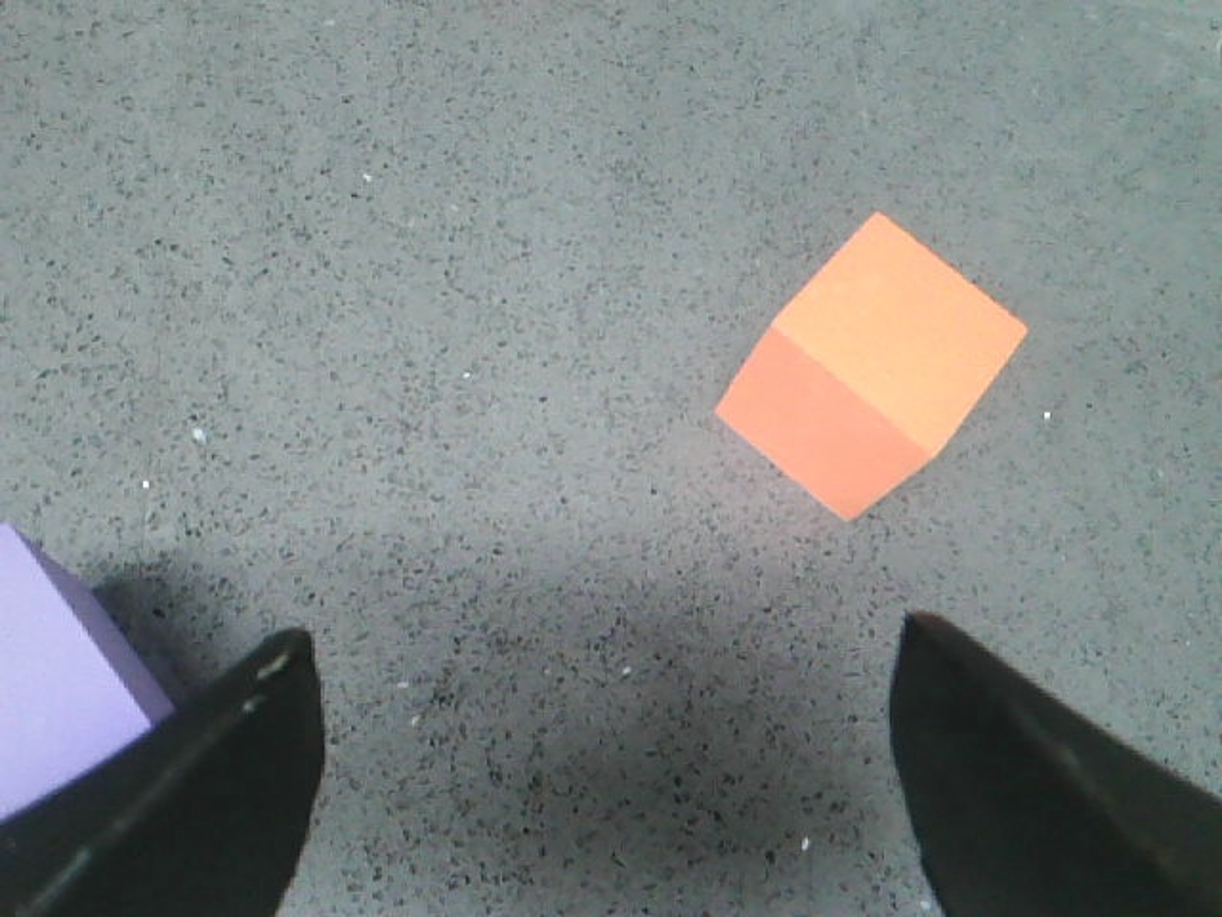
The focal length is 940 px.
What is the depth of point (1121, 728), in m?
0.310
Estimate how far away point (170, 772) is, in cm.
8.1
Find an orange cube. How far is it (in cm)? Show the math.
Position in the image: (875, 362)
Endpoints: (787, 474), (949, 267)
Span in pixels = √((949 − 787)² + (474 − 267)²) = 263 px
Physical span ≈ 8.3 cm
Depth = focal length × physical span / span in pixels = 940 × 8.3 / 263 = 29.7 cm
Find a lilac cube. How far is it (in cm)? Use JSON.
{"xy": [79, 696], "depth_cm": 20.1}
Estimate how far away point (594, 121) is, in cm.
36.8
